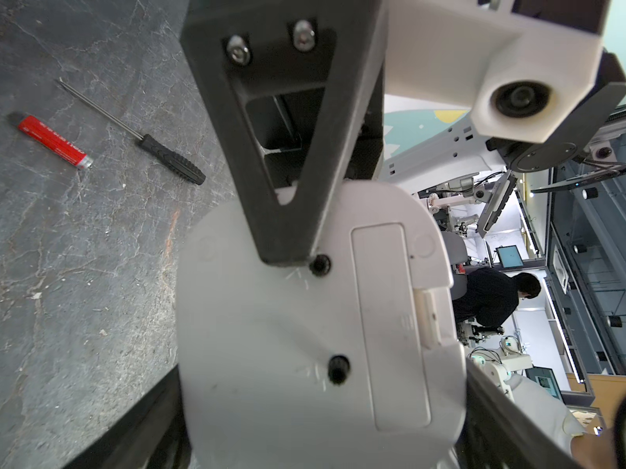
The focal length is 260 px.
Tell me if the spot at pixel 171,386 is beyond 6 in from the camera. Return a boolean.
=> False
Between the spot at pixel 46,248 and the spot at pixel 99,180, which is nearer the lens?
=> spot at pixel 46,248
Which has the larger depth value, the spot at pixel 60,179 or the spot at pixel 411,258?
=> spot at pixel 60,179
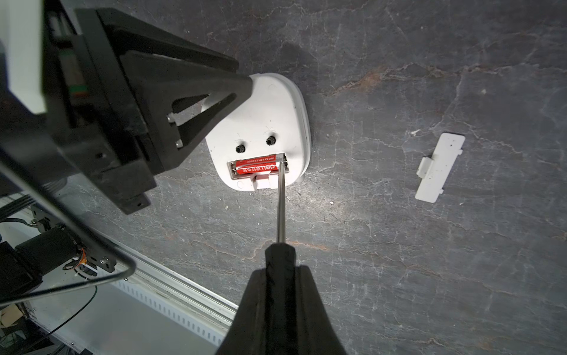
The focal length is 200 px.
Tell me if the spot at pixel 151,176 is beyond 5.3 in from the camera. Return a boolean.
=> False
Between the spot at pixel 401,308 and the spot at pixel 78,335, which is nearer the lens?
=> spot at pixel 401,308
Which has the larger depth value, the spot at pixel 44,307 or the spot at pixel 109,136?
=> spot at pixel 44,307
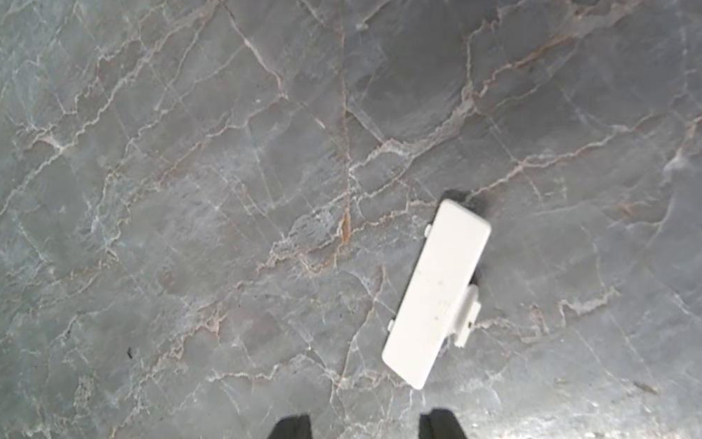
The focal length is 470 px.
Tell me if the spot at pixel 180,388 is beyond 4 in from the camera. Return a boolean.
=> True
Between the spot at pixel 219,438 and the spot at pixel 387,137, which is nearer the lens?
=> spot at pixel 387,137
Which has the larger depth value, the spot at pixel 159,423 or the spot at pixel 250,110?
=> spot at pixel 159,423
